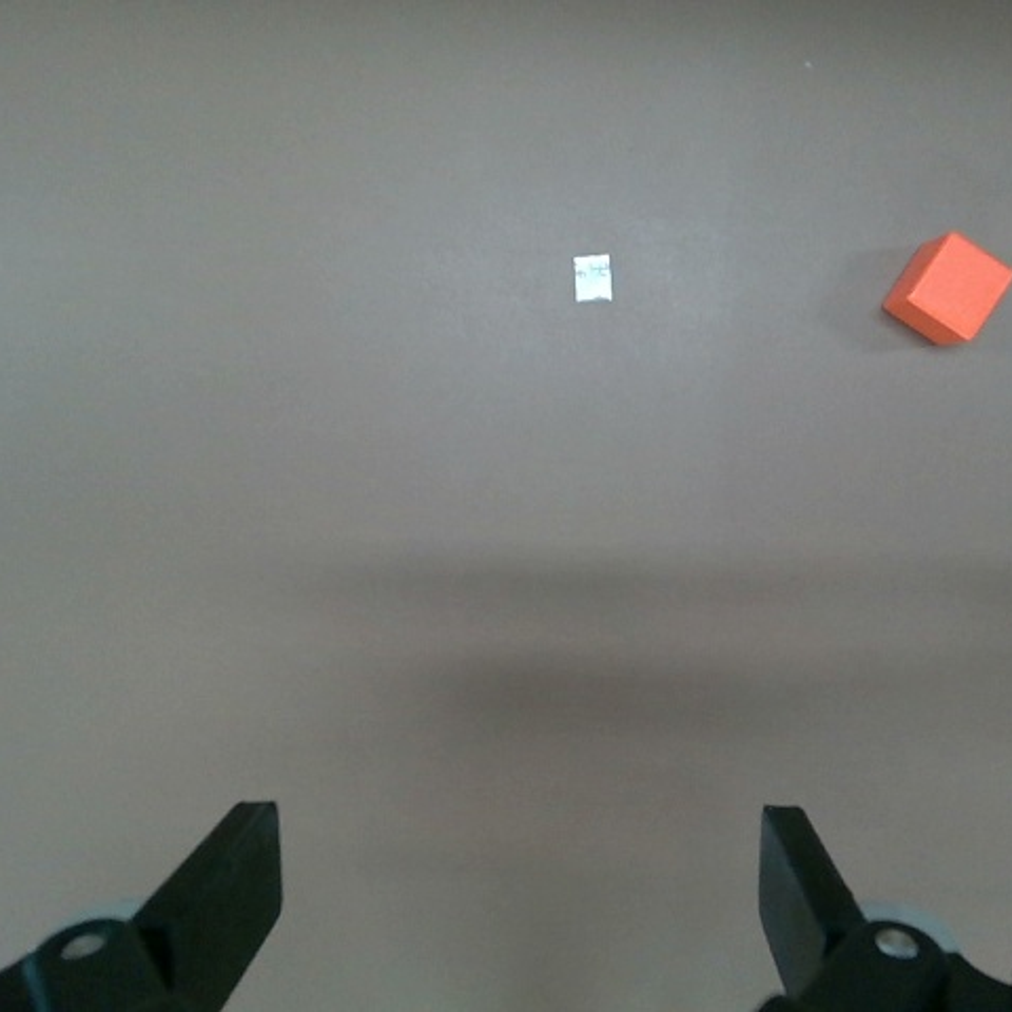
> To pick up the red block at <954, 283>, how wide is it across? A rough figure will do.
2 inches
